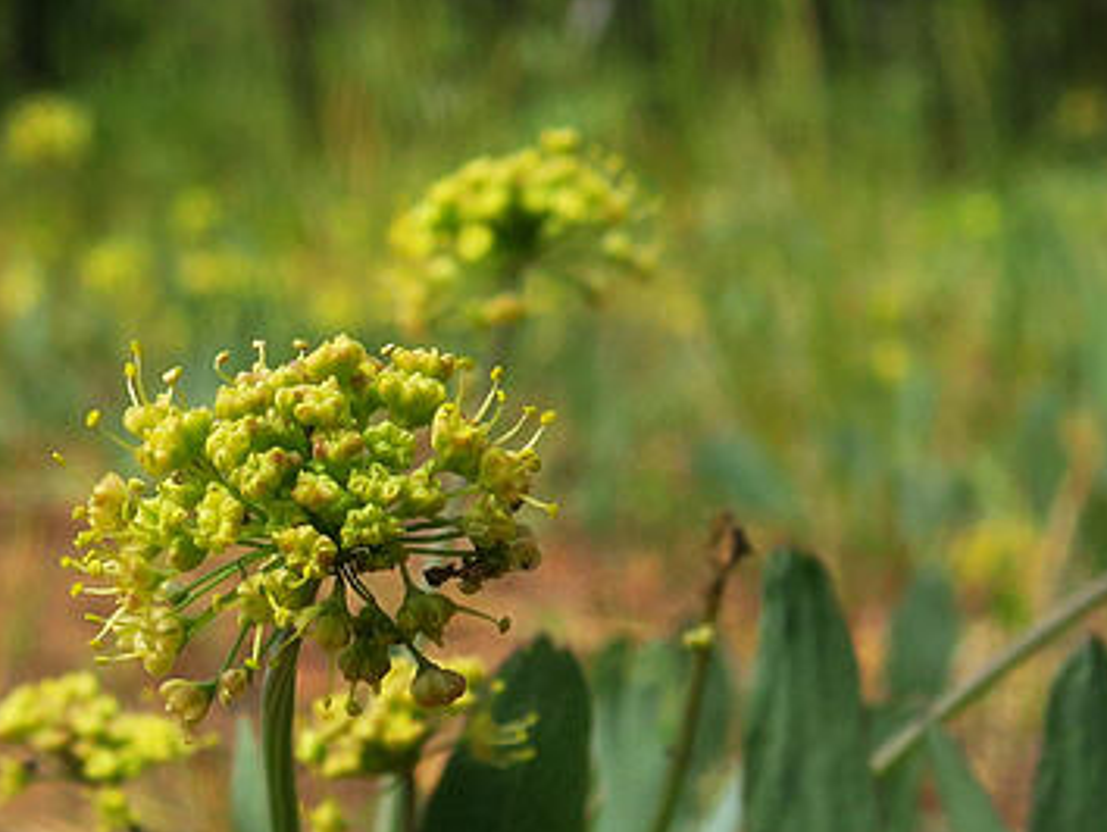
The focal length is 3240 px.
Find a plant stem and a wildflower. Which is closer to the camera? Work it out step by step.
Plant stem: at (958, 705), depth ≈ 25.3 cm
Wildflower: at (308, 508), depth ≈ 19.9 cm
Compare the depths: 19.9 < 25.3
Closer to the camera: wildflower
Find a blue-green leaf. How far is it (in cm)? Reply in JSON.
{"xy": [808, 774], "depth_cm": 25.2}
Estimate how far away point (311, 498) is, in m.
0.198
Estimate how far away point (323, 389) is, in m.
0.199
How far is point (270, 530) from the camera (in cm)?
20.2
